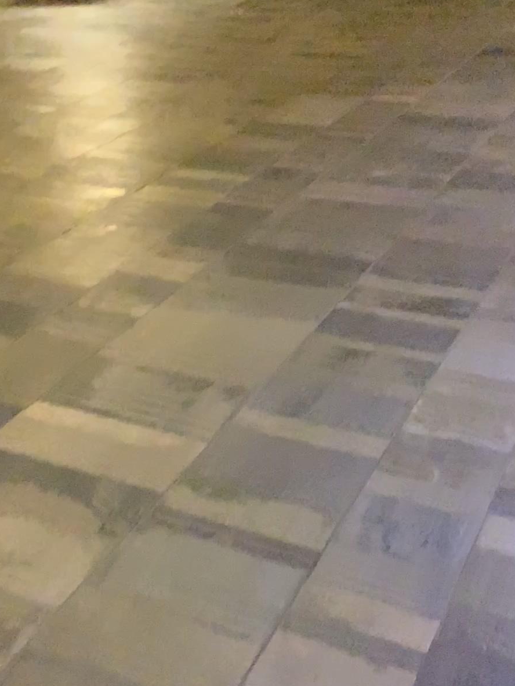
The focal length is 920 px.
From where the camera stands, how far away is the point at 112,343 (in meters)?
3.11

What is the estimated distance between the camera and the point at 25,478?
95.2 inches

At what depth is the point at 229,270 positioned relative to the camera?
3.64m

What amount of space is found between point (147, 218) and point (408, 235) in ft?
3.87

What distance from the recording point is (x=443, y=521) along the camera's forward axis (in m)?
2.22

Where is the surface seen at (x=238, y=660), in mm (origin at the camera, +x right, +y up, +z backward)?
(-38, -642, -1834)

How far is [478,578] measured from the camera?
2042 millimetres

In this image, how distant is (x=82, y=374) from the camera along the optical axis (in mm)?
2921

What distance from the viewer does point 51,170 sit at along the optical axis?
4950mm

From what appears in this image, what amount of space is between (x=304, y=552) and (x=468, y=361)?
41.9 inches

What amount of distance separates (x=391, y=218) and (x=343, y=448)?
1.84 m

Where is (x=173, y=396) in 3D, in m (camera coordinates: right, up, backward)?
(-0.25, -0.16, -2.78)

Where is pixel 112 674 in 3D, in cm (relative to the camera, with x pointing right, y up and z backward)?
(-29, -66, -181)

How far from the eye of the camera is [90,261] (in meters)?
3.79

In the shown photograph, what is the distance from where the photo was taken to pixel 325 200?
434 cm
